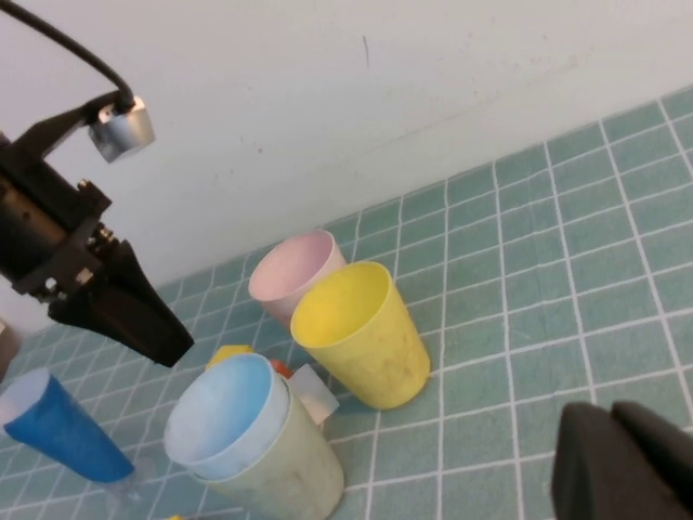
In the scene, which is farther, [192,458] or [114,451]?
[114,451]

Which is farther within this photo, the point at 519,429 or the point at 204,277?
the point at 204,277

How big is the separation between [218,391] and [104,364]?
0.37 meters

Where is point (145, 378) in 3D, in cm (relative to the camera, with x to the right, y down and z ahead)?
(-20.1, 11.5, 68.4)

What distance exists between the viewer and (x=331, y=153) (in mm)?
681

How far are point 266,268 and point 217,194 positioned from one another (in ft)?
0.66

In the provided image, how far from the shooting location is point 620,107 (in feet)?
2.01

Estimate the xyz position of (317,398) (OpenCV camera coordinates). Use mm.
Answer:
(-16, 100, 506)

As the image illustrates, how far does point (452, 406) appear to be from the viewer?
18.03 inches

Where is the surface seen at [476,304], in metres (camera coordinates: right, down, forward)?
(0.110, 0.029, 0.521)

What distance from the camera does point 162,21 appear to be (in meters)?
0.61

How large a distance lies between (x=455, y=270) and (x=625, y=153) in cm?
17.7

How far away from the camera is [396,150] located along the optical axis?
67.1 cm

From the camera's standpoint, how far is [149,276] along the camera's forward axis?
0.83 metres

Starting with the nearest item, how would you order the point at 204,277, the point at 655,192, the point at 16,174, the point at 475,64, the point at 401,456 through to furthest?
the point at 16,174 < the point at 401,456 < the point at 655,192 < the point at 475,64 < the point at 204,277

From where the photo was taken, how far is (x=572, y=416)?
0.355ft

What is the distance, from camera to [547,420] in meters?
0.41

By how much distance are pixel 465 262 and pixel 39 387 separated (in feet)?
1.15

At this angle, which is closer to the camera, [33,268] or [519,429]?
[33,268]

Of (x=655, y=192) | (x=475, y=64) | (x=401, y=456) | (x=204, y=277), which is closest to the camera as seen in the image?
(x=401, y=456)

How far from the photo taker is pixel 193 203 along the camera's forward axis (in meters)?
0.74

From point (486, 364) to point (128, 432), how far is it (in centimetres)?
35.7

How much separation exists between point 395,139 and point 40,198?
0.41m
